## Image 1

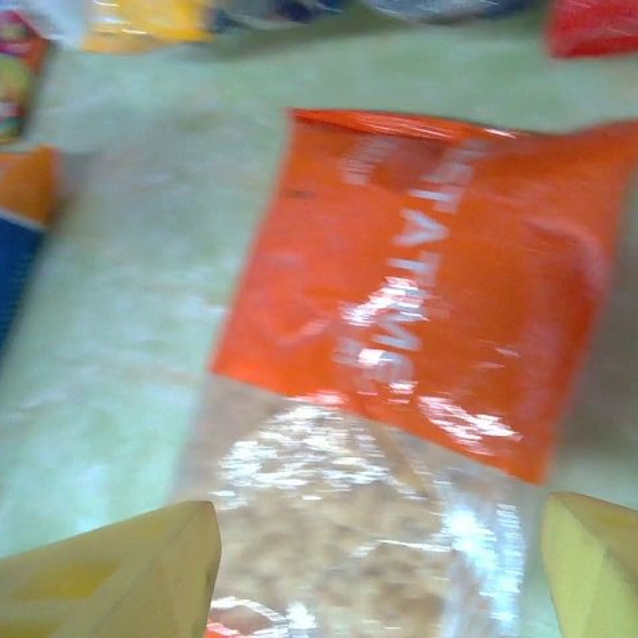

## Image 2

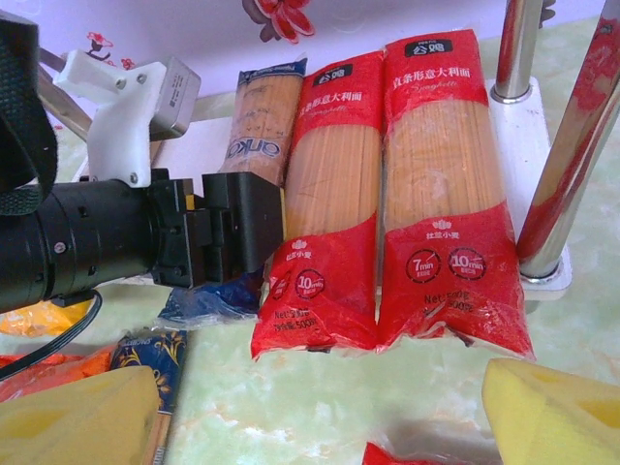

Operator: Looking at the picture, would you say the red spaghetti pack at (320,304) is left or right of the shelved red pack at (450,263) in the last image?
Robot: left
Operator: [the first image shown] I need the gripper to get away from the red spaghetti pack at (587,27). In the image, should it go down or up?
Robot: down
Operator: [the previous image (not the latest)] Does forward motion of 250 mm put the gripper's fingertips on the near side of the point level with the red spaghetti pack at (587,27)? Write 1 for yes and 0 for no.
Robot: 0
